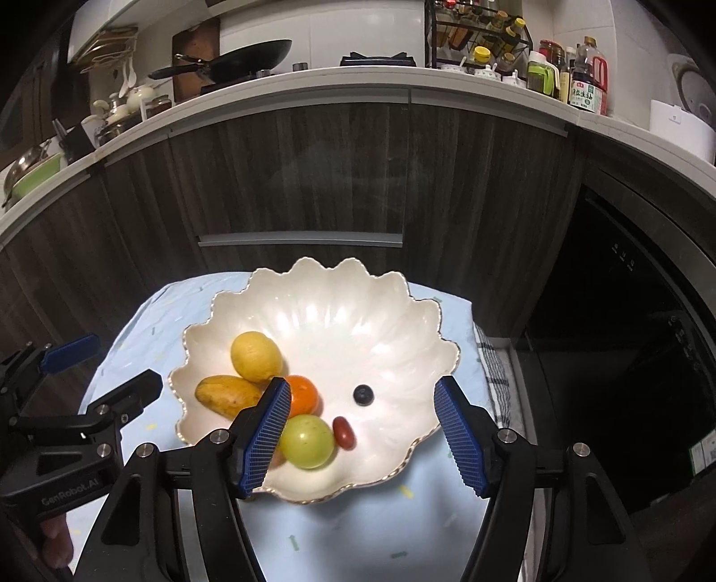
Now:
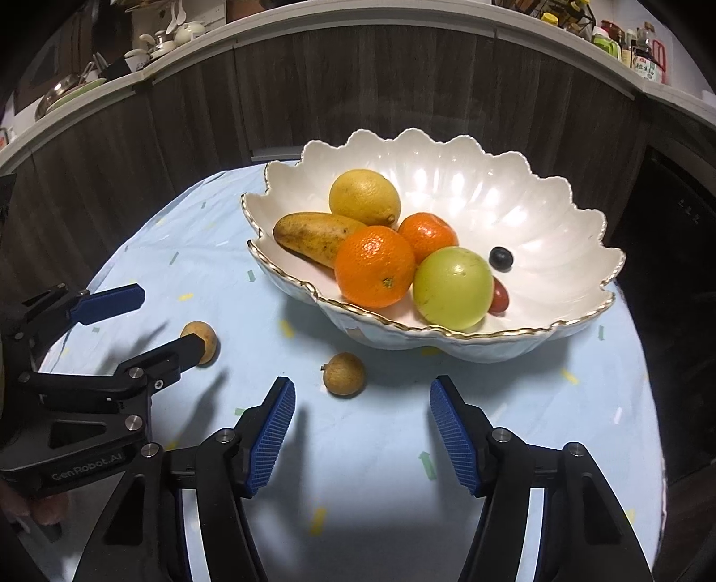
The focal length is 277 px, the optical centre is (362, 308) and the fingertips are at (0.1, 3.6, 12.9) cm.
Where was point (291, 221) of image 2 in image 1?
[202, 391]
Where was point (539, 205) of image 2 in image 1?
[409, 329]
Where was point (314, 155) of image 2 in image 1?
[222, 306]
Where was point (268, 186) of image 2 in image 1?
[187, 354]
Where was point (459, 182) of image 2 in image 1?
[345, 308]
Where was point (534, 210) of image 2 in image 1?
[405, 335]
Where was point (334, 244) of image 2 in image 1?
[230, 410]
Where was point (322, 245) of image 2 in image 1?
[223, 410]
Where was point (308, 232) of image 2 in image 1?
[213, 401]
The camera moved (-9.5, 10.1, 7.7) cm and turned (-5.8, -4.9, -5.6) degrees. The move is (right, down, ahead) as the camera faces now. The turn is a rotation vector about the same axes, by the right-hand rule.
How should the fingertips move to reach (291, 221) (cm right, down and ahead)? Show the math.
Same point in image 1: (202, 391)
Lens distortion: too large to triangulate
Depth ≈ 17.3 cm
Right of the camera ≈ -4.7 cm
Down from the camera ≈ -5.8 cm
Offset = (right, down, depth) − fingertips = (-4.7, -5.8, 17.3) − (0.1, 3.6, 12.9) = (-4.8, -9.4, 4.4) cm
Is that point where the fingertips would close? no
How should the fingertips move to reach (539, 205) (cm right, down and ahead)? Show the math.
Same point in image 1: (409, 329)
Lens distortion: too large to triangulate
Depth ≈ 21.5 cm
Right of the camera ≈ 17.2 cm
Down from the camera ≈ -10.1 cm
Offset = (right, down, depth) − fingertips = (17.2, -10.1, 21.5) − (0.1, 3.6, 12.9) = (17.1, -13.7, 8.6) cm
Is that point where the fingertips would close? no
